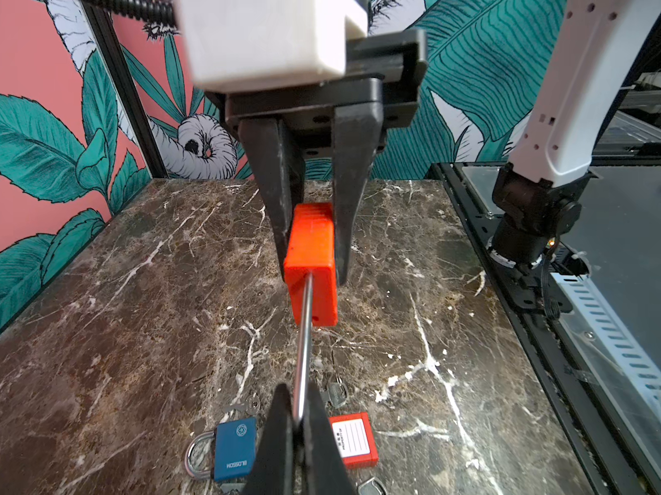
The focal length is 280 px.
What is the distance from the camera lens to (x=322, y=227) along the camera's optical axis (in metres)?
0.13

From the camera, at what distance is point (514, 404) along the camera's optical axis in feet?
1.07

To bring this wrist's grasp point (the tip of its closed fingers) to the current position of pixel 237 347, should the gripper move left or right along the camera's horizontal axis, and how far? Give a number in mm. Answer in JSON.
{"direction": "left", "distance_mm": 111}

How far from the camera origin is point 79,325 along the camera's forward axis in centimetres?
36.5

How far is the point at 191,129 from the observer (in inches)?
26.17

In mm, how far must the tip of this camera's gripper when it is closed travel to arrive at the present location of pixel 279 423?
21

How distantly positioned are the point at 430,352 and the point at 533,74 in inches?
22.81

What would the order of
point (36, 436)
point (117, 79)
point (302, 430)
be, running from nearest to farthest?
point (302, 430)
point (36, 436)
point (117, 79)

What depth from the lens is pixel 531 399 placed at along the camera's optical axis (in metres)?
0.33

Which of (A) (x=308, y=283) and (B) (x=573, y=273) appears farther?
(B) (x=573, y=273)

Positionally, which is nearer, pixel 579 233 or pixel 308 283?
pixel 308 283

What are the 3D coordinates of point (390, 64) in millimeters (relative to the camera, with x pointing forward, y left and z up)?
(119, -24, 72)

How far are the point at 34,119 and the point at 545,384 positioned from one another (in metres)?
0.83

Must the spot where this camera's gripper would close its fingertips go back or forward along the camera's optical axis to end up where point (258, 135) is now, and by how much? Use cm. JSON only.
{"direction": "forward", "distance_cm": 2.8}

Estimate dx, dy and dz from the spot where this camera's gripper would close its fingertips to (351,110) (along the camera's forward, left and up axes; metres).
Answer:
(0.022, -0.021, 0.102)

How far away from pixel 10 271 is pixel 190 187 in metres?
0.35

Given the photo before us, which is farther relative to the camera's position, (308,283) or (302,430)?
(308,283)

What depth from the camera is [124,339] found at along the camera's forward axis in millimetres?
354

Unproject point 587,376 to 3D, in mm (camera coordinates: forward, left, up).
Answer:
(351, -281, -133)

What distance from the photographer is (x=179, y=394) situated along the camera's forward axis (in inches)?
12.23

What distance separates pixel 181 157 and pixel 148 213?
0.728 ft

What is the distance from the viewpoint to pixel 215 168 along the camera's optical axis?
0.73 m

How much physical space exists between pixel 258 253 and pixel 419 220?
311 millimetres

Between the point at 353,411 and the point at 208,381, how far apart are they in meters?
0.17

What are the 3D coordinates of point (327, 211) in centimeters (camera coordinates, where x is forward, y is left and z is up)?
(13.7, 0.3, 1.7)

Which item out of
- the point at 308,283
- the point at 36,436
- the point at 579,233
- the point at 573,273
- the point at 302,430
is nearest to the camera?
the point at 302,430

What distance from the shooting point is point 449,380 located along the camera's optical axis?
34.0cm
